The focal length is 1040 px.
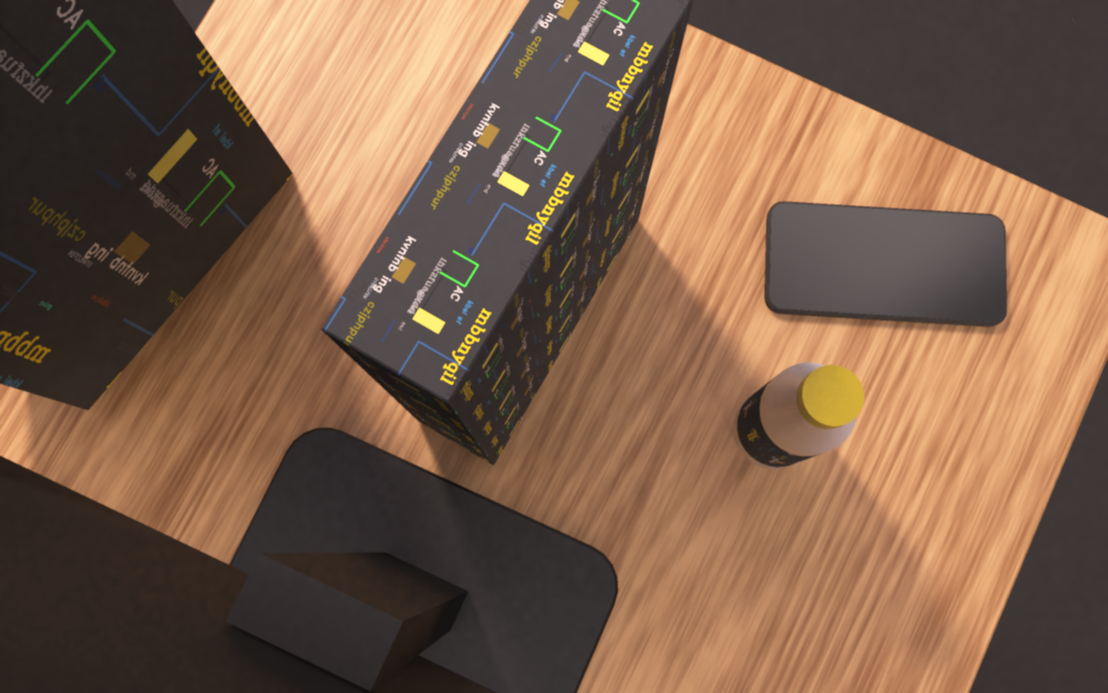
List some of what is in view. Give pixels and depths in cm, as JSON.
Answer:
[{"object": "phone", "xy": [885, 264], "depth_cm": 65.9}]

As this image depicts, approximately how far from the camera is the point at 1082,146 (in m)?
1.532

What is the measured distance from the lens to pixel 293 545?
2.048ft

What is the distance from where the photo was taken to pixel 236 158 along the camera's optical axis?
60.5 cm

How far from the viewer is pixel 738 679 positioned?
61.9 centimetres

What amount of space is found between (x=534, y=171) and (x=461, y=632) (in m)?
0.328

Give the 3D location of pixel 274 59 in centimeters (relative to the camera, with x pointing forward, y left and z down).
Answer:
(69.6, 18.7, -19.2)

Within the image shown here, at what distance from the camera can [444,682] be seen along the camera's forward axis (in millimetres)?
442

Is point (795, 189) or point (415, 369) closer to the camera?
point (415, 369)

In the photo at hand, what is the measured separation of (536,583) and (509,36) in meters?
0.341

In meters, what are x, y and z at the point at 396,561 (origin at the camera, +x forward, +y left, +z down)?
(0.592, 0.089, 0.122)

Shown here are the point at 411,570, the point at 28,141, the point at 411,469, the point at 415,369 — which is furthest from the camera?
the point at 411,469

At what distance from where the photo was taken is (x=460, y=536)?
625mm

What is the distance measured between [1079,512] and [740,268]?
3.314ft

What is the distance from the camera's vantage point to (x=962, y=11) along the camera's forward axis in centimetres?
157.4

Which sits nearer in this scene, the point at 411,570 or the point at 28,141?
the point at 28,141

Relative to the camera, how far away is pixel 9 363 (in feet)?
1.775

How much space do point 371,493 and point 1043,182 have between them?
1259mm
